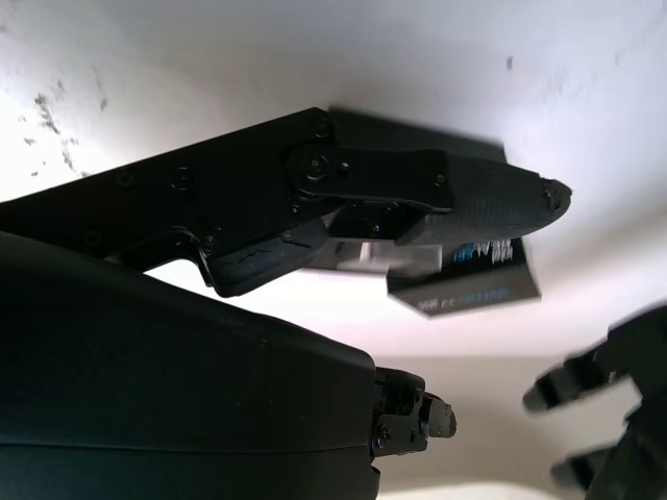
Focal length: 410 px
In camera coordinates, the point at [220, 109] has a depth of 16.7cm.
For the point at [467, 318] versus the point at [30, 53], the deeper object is the point at [467, 318].
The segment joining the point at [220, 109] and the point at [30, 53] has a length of 6.4cm.
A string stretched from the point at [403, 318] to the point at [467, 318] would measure 8.8cm.
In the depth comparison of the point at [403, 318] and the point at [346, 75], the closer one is the point at [346, 75].
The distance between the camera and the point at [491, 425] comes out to 113.9cm.
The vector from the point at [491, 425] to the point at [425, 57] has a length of 119.9cm.
